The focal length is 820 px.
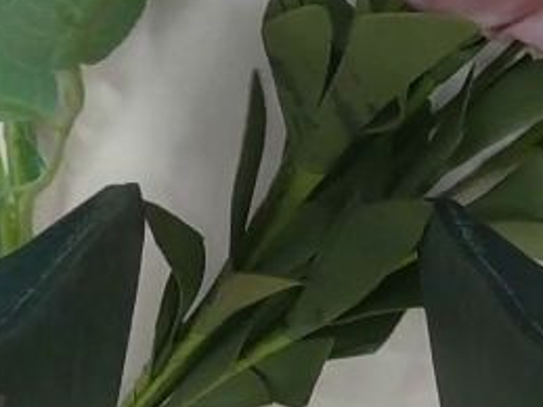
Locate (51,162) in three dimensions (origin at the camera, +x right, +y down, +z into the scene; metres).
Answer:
(-0.044, -0.008, 0.165)

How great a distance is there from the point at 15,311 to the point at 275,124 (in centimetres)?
8.3

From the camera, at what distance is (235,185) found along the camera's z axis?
0.17 m

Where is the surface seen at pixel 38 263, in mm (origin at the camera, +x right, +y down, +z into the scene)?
(-30, 8, 110)

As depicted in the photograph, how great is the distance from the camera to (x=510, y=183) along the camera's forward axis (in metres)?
0.14

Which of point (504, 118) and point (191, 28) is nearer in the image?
point (504, 118)

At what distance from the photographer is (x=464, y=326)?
0.381ft

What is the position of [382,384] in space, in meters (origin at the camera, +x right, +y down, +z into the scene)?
(0.023, 0.037, 0.171)

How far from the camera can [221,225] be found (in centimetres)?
17.4

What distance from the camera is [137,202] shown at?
0.15 meters

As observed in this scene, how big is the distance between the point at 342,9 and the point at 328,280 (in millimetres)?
50

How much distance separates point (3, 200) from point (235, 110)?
5.0 cm

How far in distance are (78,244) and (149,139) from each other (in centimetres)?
6.1

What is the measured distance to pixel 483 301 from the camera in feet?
0.34

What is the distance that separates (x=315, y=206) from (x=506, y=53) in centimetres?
4.4

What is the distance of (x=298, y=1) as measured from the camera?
15.1 cm

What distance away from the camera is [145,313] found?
183 mm

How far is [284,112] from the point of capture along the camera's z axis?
15.3 centimetres
